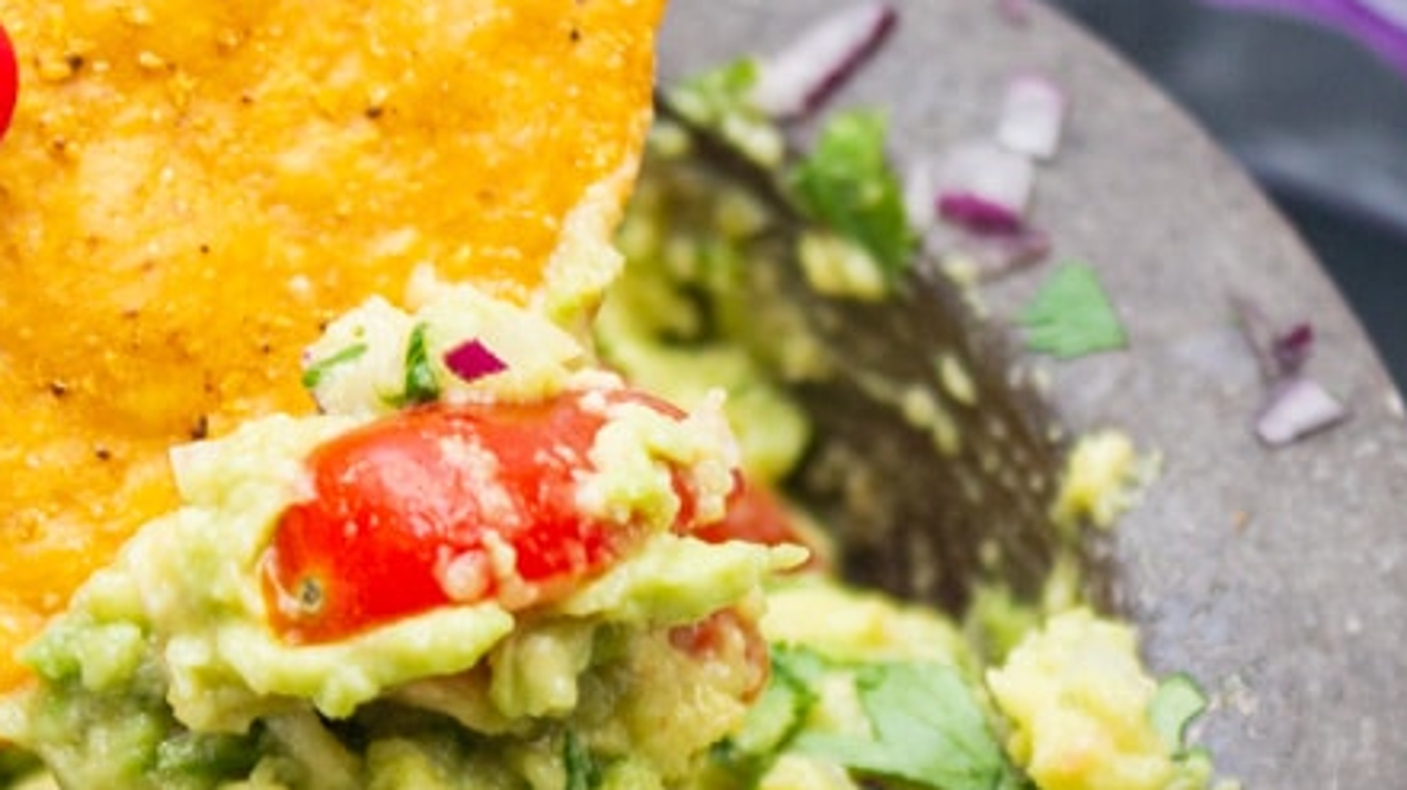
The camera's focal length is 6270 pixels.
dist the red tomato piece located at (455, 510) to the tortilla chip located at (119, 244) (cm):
3.1
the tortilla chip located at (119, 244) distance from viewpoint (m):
0.284
